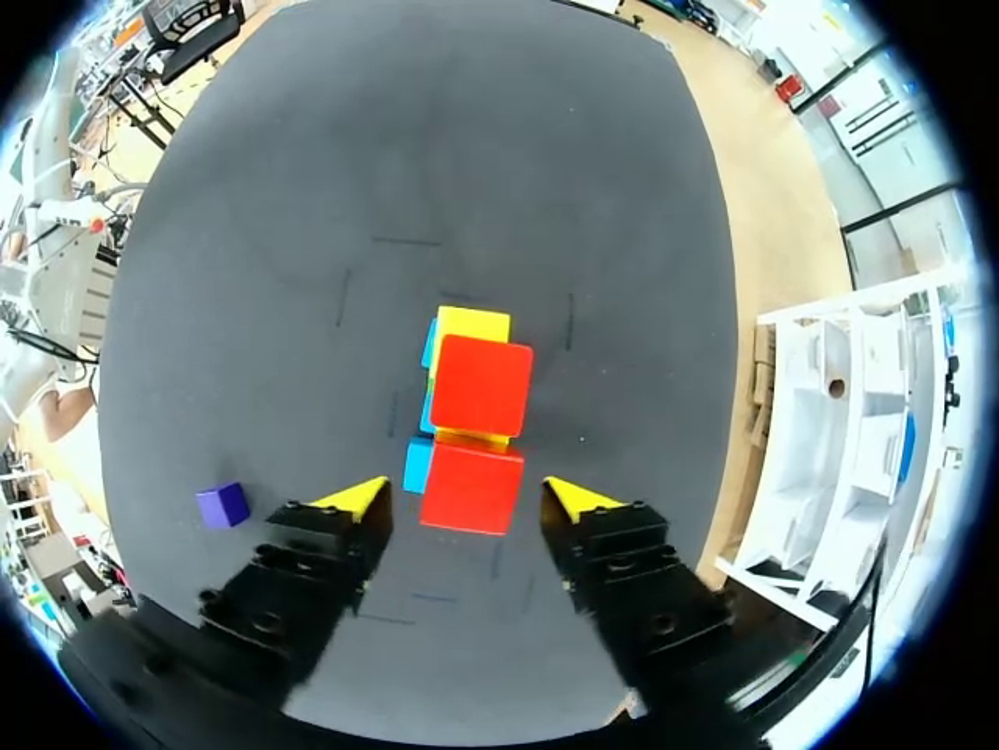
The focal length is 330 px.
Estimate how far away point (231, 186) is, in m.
0.21
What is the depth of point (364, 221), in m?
0.22
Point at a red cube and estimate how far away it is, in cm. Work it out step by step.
Location: (472, 477)
Edge pixels: (427, 481), (517, 496)
Apparent size = sqrt((517 - 427)**2 + (496 - 481)**2) = 91 px
Real size ~ 2.8 cm
Distance from the camera = focal length * real size / apparent size = 330 * 2.8 / 91 = 10.2 cm
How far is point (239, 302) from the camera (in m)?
0.21
